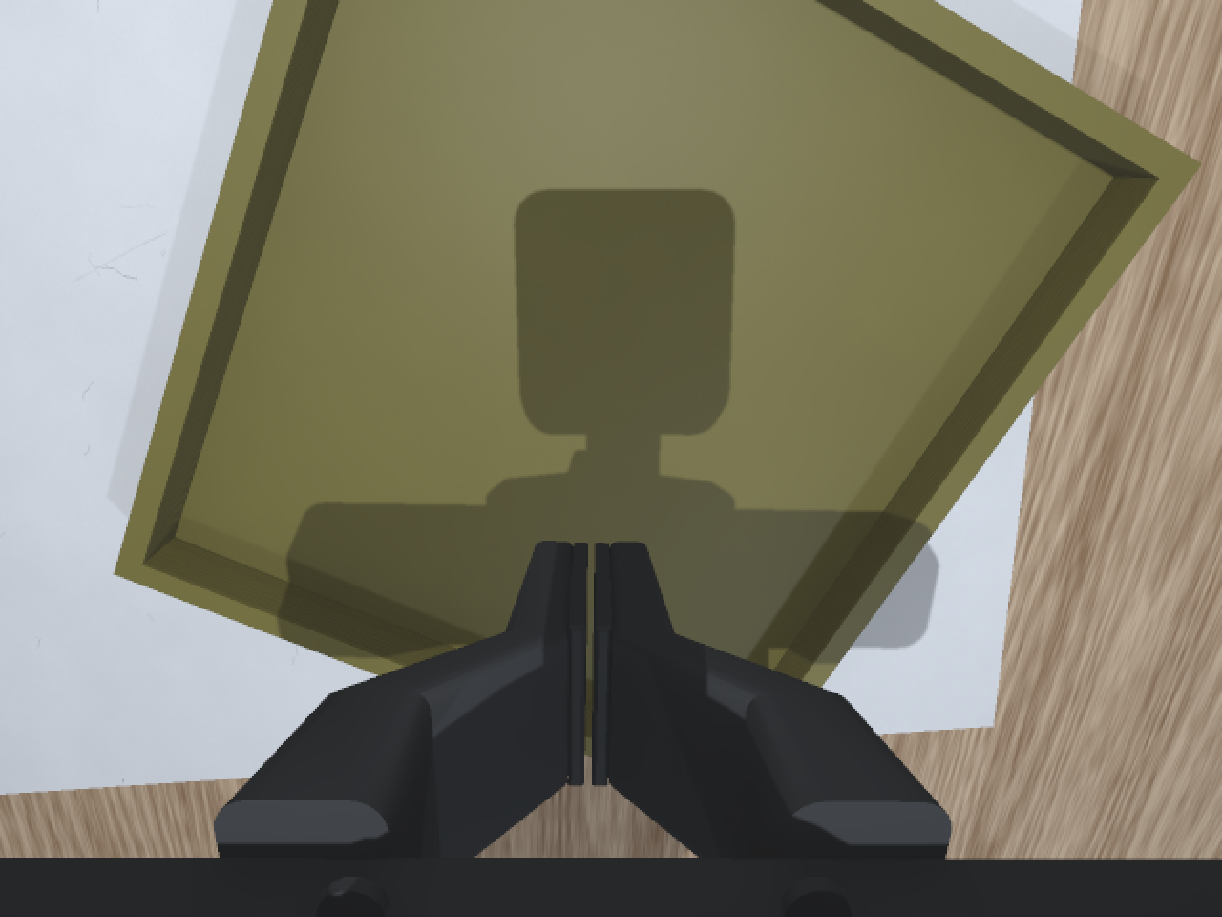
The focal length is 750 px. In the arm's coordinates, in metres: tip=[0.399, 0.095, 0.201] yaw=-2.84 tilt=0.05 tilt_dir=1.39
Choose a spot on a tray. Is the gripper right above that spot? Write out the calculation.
Tray: at (621, 312)
Where the gripper would land: (602, 370)
Gap right in the image ~ 0.005 m
Gap up in the image ~ 0.019 m
Image right, in the arm's axes = (cos(yaw), sin(yaw)) = (cos(-2.84), sin(-2.84)) = (-0.955, -0.297)
Image up, in the arm's axes = (-sin(yaw), cos(yaw)) = (0.297, -0.955)
Move = gap right * image right + gap up * image up = 0.005 * (-0.955, -0.297) + 0.019 * (0.297, -0.955) = (0.001, -0.020) m
Goal = tip + move = (0.399, 0.095) + (0.001, -0.020) = (0.400, 0.075) m
Length of the move = sqrt(0.001**2 + (-0.020)**2) = 0.02002 m
Lined up (within 0.02 m)? 0.02002 >= 0.02, so no
